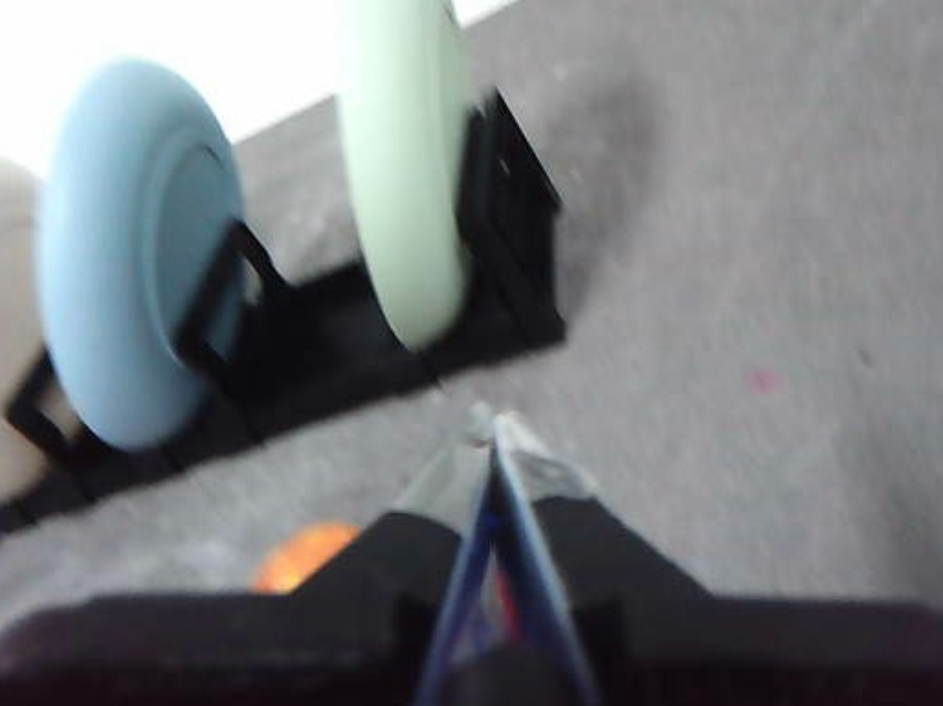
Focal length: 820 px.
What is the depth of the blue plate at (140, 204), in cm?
40.2
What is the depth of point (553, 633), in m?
0.082
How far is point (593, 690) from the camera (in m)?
0.068
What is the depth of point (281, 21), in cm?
79.3
